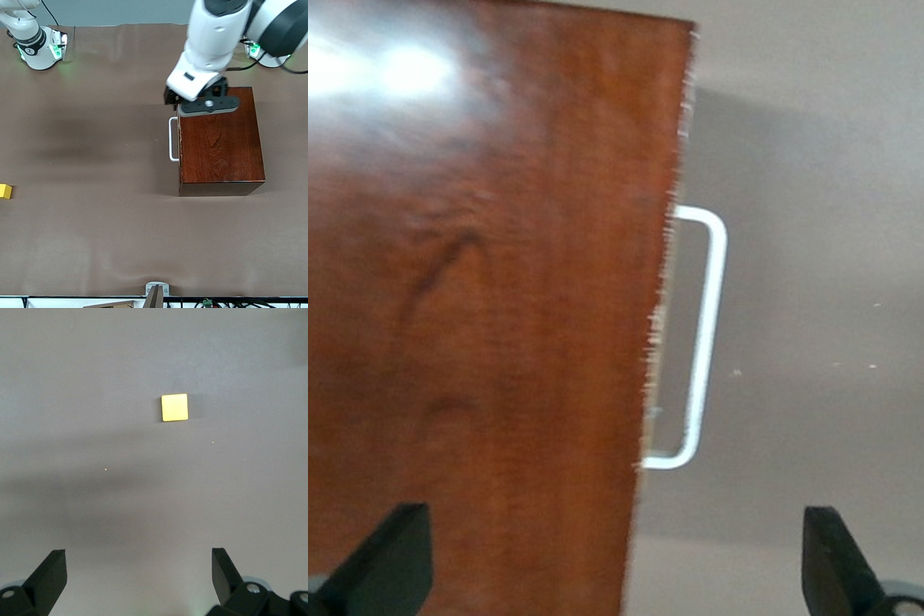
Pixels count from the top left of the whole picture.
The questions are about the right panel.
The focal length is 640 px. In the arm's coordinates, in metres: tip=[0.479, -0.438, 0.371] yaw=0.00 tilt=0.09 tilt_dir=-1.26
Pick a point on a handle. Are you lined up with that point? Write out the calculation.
Handle: pixel (702, 338)
Going straight down, the gripper lands at: (627, 364)
Gap right in the picture ≈ 0.060 m
Gap up in the picture ≈ -0.038 m, after correcting for the viewing angle (in raw pixels, the point is above the landing spot)
Picture right, in the arm's axes = (cos(yaw), sin(yaw)) = (cos(0.00), sin(0.00)) = (1.000, 0.000)
Picture up, in the arm's axes = (-sin(yaw), cos(yaw)) = (0.000, 1.000)
Move = gap right · picture right + gap up · picture up = 0.060 · (1.000, 0.000) + (-0.038) · (0.000, 1.000) = (0.060, -0.038) m
Target = tip + move = (0.479, -0.438) + (0.060, -0.038) = (0.539, -0.476) m
Length of the move = √(0.060² + (-0.038)²) = 0.071 m
Lined up (within 0.02 m)? 0.071 ≥ 0.02, so no
